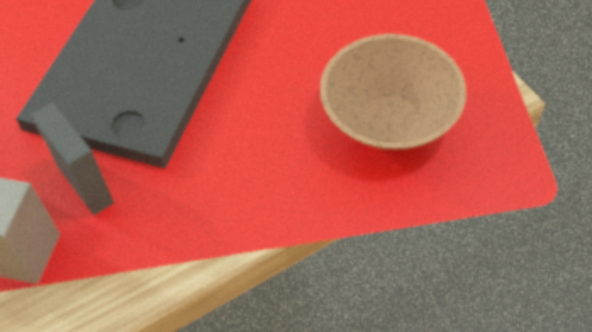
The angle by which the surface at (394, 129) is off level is 1 degree.
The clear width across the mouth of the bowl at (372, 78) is 8 cm.
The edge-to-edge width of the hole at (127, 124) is 2 cm.
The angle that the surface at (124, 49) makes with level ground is 0 degrees.
